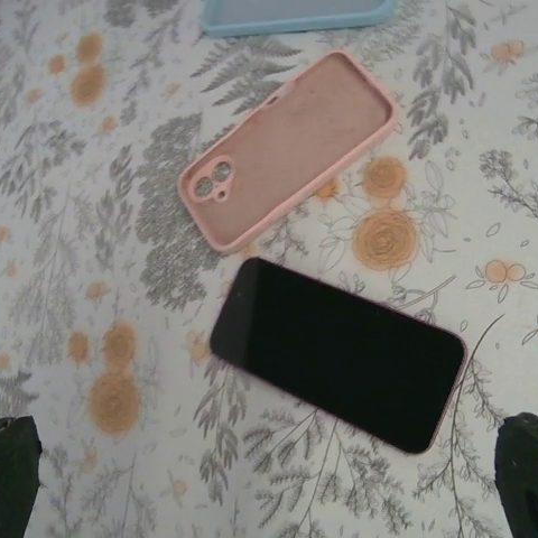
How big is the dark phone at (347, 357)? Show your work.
Physical size ≈ 14.4 cm
Endpoints: (224, 303), (447, 401)
Size in the image = √((447 − 224)² + (401 − 303)²) = 244 px
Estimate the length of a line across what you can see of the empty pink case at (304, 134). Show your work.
Physical size ≈ 15.5 cm
Endpoints: (194, 220), (374, 81)
Size in the image = √((374 − 194)² + (220 − 81)²) = 227 px
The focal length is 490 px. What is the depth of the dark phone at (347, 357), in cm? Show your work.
Distance from the camera = focal length × physical size / size in the image = 490 × 14.4 / 244 = 28.9 cm
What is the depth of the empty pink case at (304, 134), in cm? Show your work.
Distance from the camera = focal length × physical size / size in the image = 490 × 15.5 / 227 = 33.5 cm
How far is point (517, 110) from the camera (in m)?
0.285
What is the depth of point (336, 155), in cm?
32.2
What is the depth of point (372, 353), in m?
0.279
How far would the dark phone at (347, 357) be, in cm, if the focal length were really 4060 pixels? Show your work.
Distance from the camera = focal length × physical size / size in the image = 4060 × 14.4 / 244 = 239.6 cm
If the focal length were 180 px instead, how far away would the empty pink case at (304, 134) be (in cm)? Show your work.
Distance from the camera = focal length × physical size / size in the image = 180 × 15.5 / 227 = 12.3 cm
